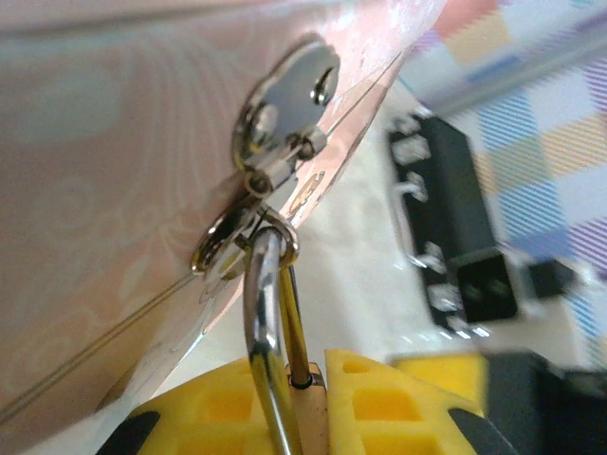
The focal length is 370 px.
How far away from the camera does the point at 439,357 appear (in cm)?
16.2

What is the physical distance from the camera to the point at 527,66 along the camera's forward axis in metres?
0.663

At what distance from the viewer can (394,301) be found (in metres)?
0.419

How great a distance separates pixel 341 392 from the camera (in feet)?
0.223

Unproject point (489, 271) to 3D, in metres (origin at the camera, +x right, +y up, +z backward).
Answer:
(0.115, -0.026, -0.222)

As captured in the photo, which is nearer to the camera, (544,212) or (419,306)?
(419,306)

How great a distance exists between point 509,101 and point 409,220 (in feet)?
1.303

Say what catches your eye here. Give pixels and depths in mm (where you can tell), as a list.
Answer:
- black case [455, 227]: 461 mm
- metal clasp [285, 104]
- pink tin [104, 190]
- thin silvery shackle [258, 303]: 56 mm
- padlock [310, 412]: 74 mm

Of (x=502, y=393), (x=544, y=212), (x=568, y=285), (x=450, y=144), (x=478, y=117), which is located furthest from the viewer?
(x=478, y=117)

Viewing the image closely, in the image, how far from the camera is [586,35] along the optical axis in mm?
613

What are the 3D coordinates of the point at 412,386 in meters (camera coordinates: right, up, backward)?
(0.022, -0.030, -0.071)

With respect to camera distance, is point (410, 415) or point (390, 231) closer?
point (410, 415)

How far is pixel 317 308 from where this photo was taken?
30.8cm

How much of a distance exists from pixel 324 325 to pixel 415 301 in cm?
19.9

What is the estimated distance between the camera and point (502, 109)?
2.321 feet

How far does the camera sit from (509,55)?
657mm

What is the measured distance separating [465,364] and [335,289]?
183 millimetres

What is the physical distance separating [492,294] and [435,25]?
1.692 ft
